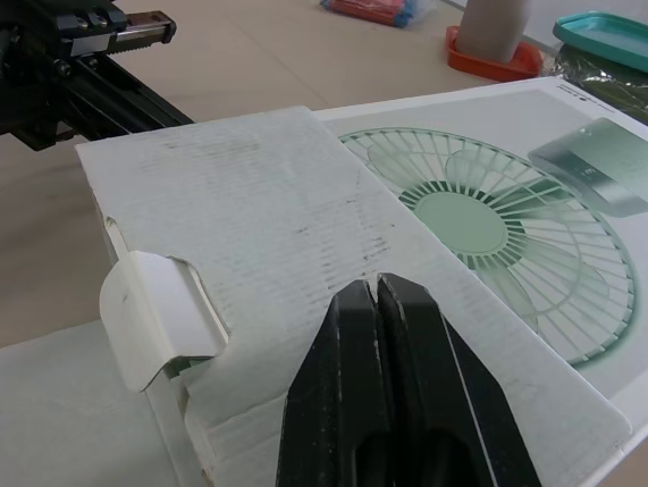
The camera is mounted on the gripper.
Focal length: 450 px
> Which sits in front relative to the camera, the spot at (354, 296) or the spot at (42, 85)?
spot at (354, 296)
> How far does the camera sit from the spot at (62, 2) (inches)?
6.3
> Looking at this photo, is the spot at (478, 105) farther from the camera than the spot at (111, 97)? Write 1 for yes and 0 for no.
1
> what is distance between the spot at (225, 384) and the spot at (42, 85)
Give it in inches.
5.8
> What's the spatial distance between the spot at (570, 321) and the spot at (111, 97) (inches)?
6.9
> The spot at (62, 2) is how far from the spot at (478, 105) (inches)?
6.8
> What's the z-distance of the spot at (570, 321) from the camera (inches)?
4.6
